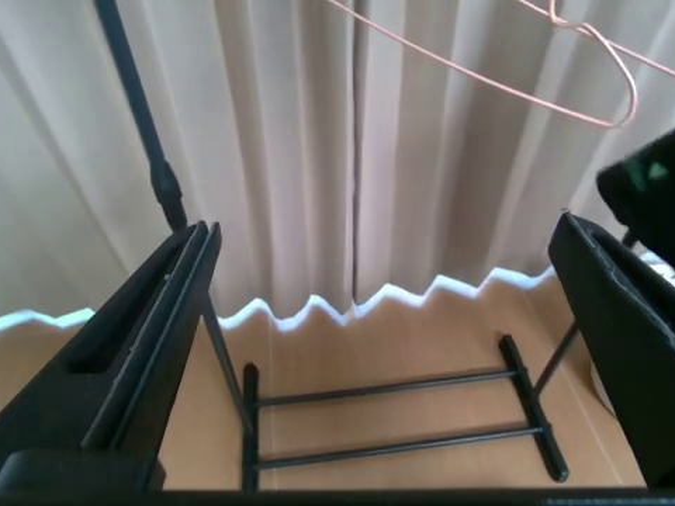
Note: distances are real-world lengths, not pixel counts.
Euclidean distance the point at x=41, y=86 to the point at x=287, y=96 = 18 inches
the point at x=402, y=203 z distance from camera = 48 inches
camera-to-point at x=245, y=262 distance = 51 inches
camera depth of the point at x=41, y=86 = 34 inches
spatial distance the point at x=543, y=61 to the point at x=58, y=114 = 38 inches
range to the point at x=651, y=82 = 41 inches
